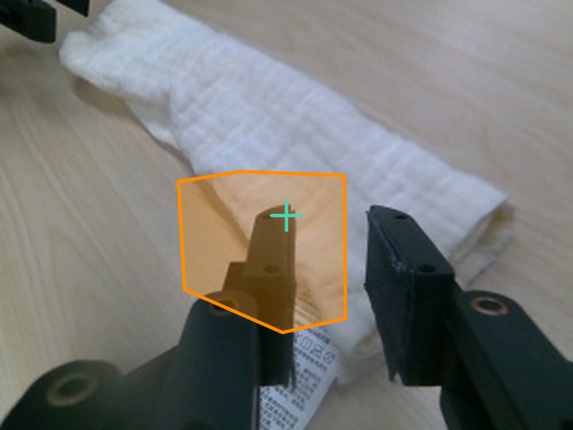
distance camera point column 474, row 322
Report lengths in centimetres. 6.1
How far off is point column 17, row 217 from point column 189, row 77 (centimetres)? 11.6
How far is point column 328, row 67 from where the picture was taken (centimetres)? 22.9
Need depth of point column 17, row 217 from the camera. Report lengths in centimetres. 21.7
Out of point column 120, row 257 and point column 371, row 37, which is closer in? point column 120, row 257
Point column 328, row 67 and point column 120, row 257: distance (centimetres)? 14.7
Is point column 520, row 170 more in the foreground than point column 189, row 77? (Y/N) Y
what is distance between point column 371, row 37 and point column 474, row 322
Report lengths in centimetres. 21.2
